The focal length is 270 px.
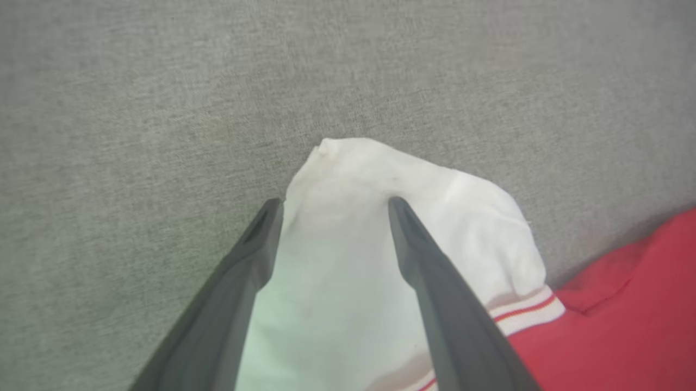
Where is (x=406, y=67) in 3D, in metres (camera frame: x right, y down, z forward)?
(0.032, -0.063, 0.142)

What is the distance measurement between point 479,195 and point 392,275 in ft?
0.201

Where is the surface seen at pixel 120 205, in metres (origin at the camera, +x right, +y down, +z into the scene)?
(-0.097, 0.009, 0.111)

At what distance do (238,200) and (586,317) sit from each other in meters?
0.194

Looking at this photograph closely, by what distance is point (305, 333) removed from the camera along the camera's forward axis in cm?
11.6

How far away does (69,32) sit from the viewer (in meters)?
0.117

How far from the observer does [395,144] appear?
0.444ft

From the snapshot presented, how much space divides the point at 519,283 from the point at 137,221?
0.598 feet

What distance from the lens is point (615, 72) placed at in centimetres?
17.3

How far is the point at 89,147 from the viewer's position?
11.2 centimetres

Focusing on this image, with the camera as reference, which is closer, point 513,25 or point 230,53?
point 230,53

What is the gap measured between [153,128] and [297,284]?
0.095 m

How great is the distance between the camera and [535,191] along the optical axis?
150 mm

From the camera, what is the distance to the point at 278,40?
13.2 cm

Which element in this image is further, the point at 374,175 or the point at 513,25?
the point at 513,25

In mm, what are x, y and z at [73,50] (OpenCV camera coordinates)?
(-127, -62, 116)

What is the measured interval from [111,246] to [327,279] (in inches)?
3.69

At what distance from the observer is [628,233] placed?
16.4cm

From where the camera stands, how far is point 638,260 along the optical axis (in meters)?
0.148
